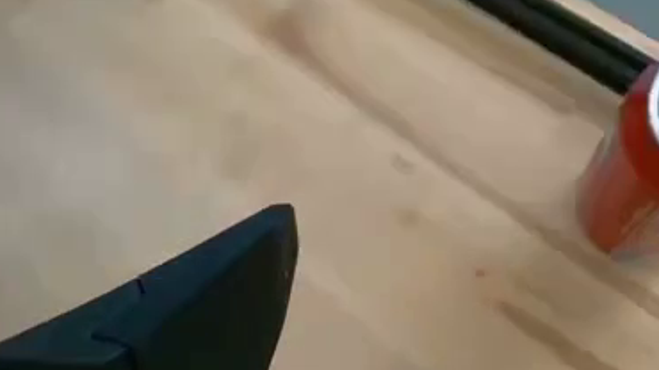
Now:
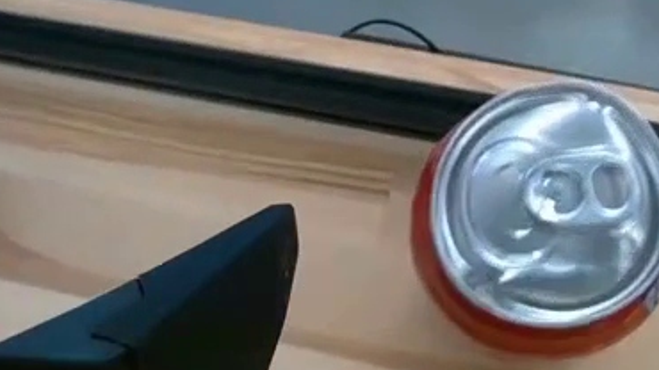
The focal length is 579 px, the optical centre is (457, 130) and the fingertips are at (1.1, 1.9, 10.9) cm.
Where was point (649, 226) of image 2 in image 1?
out of view
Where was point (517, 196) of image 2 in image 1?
out of view
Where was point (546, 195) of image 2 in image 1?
out of view
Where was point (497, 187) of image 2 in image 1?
out of view
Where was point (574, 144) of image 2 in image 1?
out of view
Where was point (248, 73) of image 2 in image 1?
out of view
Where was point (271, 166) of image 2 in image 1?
[495, 63]
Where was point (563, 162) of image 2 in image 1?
out of view
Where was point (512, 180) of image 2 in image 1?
out of view
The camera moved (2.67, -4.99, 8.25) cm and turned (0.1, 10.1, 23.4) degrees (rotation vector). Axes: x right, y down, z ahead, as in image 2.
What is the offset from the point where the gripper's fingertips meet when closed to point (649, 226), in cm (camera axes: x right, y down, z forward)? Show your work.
Same point in image 1: out of view, so can't triangulate
Depth ≈ 12.2 cm
Right of the camera = (x - centre x) * depth / focal length = (649 - 457) * 12.2 / 579 = 4.0 cm
Down from the camera = (y - centre y) * depth / focal length = (226 - 130) * 12.2 / 579 = 2.0 cm
From the fingertips = (right, down, depth) - fingertips = (4.0, 2.0, 12.2) - (1.1, 1.9, 10.9) = (2.9, 0.1, 1.3) cm
Between the fingers? maybe
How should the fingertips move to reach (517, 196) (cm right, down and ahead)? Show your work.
Same point in image 1: out of view, so can't triangulate
Depth ≈ 12.2 cm
Right of the camera = (x - centre x) * depth / focal length = (517 - 457) * 12.2 / 579 = 1.3 cm
Down from the camera = (y - centre y) * depth / focal length = (196 - 130) * 12.2 / 579 = 1.4 cm
From the fingertips = (right, down, depth) - fingertips = (1.3, 1.4, 12.2) - (1.1, 1.9, 10.9) = (0.2, -0.5, 1.3) cm
Between the fingers? maybe
